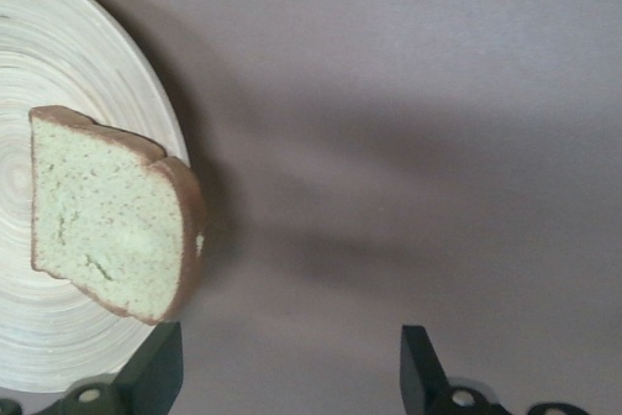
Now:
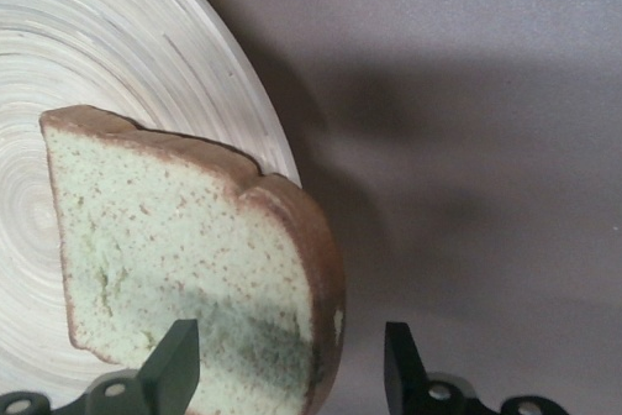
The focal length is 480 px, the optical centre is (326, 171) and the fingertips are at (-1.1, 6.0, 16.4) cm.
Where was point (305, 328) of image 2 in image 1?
[179, 242]
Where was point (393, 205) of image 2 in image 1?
[255, 186]
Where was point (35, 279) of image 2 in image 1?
[7, 225]
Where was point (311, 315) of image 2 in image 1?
[182, 234]
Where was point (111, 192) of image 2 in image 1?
[73, 161]
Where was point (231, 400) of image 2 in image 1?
[136, 293]
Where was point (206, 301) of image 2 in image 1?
[126, 230]
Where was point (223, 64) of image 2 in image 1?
[149, 90]
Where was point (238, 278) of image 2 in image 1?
[145, 214]
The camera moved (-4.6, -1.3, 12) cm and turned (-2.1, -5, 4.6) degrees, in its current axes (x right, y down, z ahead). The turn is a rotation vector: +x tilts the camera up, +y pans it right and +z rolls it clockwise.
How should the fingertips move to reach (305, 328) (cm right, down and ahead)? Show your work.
Same point in image 1: (179, 242)
Lens distortion: small
Corrected for the turn = (179, 242) rotated by (2.1, 5, -4.6) degrees = (230, 232)
Shift in y = 232 - 328 = -96 px
Pixels from centre = 232 - 171 = 61 px
Depth = (focal length * move down - pixels from centre * move ahead) / shift = (480 * (-1.3) - 61 * 12) / (-96) = (-624 - 732) / (-96) = -1356 / (-96) = 14.1 cm
Right of the camera = (x - centre x) * depth / focal length = (305 - 326) * 14.1 / 480 = -0.6 cm
Down from the camera = (y - centre y) * depth / focal length = (328 - 171) * 14.1 / 480 = 4.6 cm
Offset = (right, down, depth) - fingertips = (-0.6, 4.6, 14.1) - (-1.1, 6.0, 16.4) = (0.5, -1.4, -2.3) cm
Between the fingers? maybe
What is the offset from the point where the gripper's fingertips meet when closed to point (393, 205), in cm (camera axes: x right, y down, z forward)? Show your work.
Same point in image 1: (255, 186)
Lens distortion: small
Corrected for the turn = (255, 186) rotated by (2.1, 5, -4.6) degrees = (298, 172)
Shift in x = 298 - 393 = -95 px
Pixels from centre = 298 - 326 = -28 px
Depth = (focal length * move right - pixels from centre * move ahead) / shift = (480 * (-4.6) - (-28) * 12) / (-95) = (-2208 - (-336)) / (-95) = -1872 / (-95) = 19.7 cm
Right of the camera = (x - centre x) * depth / focal length = (393 - 326) * 19.7 / 480 = 2.7 cm
Down from the camera = (y - centre y) * depth / focal length = (205 - 171) * 19.7 / 480 = 1.4 cm
Offset = (right, down, depth) - fingertips = (2.7, 1.4, 19.7) - (-1.1, 6.0, 16.4) = (3.8, -4.6, 3.3) cm
Between the fingers? no
